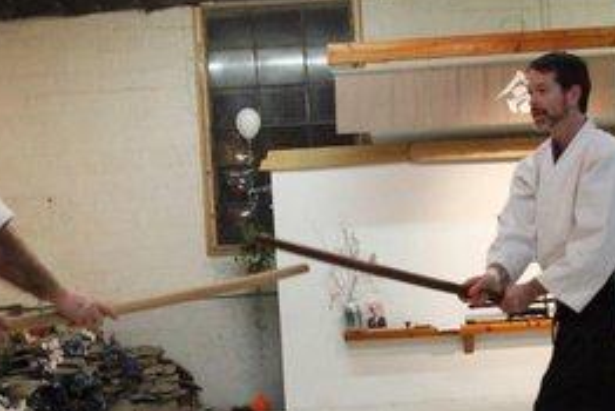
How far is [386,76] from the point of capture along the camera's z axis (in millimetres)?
9845

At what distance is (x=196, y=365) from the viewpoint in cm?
1079

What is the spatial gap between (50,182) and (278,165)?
2.28m

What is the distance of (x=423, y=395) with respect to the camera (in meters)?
9.83

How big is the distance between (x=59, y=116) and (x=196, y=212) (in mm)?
1502

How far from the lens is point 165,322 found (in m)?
10.8

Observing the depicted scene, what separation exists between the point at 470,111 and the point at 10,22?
428 cm

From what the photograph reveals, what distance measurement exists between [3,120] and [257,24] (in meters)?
2.44

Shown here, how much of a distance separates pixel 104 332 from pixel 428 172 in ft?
10.4

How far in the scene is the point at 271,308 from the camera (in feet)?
35.8

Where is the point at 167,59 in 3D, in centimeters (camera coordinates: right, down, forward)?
(-125, -130, 1110)

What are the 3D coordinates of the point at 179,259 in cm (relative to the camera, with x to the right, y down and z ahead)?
(-114, 48, 1087)

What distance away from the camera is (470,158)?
10038 millimetres

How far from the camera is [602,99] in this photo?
9.83 metres

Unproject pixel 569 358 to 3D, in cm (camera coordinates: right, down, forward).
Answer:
(67, 39, 308)

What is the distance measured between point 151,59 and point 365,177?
238 cm

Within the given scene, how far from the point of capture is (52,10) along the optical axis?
1106cm

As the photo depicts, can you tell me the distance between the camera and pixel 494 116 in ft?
32.3
